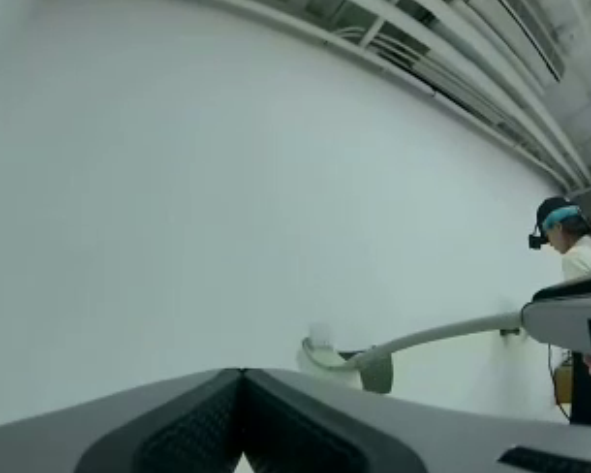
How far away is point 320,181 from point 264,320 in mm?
521

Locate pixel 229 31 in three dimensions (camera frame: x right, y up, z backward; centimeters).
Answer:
(-26.0, 88.4, -107.7)

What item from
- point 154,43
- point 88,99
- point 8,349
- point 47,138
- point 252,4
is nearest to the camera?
point 8,349

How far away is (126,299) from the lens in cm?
58.0

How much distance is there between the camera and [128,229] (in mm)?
631

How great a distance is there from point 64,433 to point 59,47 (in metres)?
1.132

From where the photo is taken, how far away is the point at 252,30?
3.815ft

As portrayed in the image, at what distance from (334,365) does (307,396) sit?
0.314 metres

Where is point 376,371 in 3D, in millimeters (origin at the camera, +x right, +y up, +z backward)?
(218, -351, -734)

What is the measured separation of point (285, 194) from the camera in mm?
913

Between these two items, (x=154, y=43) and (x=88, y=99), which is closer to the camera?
(x=88, y=99)

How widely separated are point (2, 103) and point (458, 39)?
219.5 centimetres

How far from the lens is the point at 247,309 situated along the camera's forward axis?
723mm

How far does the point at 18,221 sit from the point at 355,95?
1.432m

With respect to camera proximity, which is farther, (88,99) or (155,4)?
(155,4)

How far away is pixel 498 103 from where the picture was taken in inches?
82.77

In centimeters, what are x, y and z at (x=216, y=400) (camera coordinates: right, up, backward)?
(-2.5, -5.5, -8.8)

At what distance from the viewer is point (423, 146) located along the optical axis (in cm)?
151.5

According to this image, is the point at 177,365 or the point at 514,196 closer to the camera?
the point at 177,365

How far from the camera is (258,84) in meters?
1.039

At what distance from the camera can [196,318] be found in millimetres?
650

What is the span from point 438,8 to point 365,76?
532 millimetres

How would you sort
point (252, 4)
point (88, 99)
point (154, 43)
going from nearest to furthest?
1. point (88, 99)
2. point (154, 43)
3. point (252, 4)
